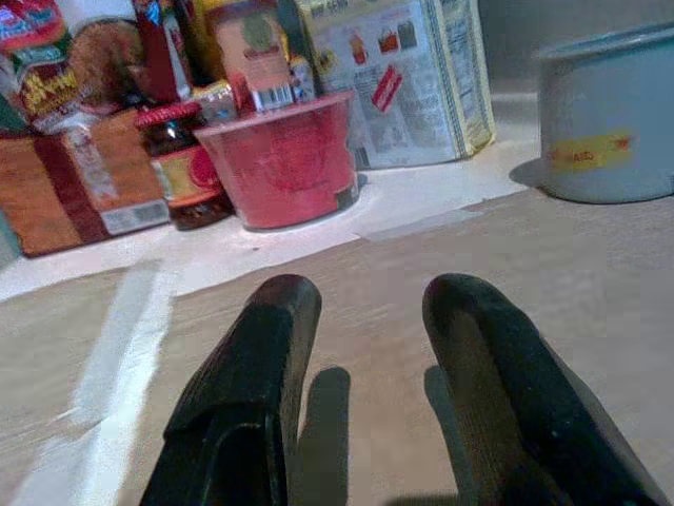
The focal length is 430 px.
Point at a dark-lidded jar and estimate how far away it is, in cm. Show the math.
Pixel: (195, 195)
Edges: (165, 107), (203, 225)
Size in the image = √((203 − 165)² + (225 − 107)²) = 124 px
Real size ≈ 10.6 cm
Depth = focal length × real size ÷ size in the image = 430 × 10.6 ÷ 124 = 36.8 cm
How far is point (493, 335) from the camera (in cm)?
7.2
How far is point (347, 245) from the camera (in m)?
0.264
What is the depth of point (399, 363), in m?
0.150
